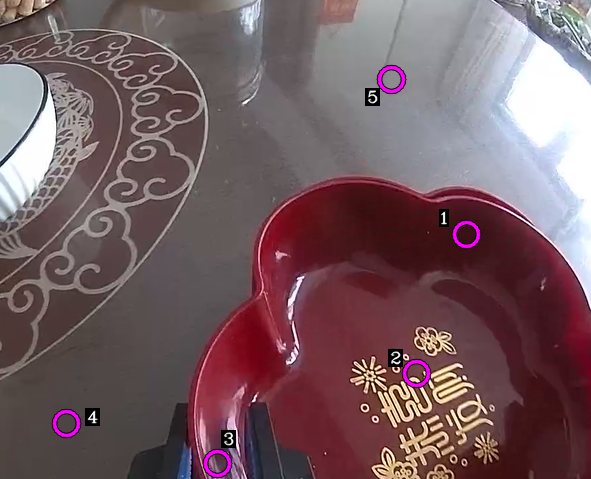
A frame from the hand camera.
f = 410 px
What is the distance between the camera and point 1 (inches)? 7.1 in
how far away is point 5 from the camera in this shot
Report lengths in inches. 12.0 in
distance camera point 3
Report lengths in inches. 4.1 in
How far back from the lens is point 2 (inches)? 6.3 in
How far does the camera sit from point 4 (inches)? 5.7 in
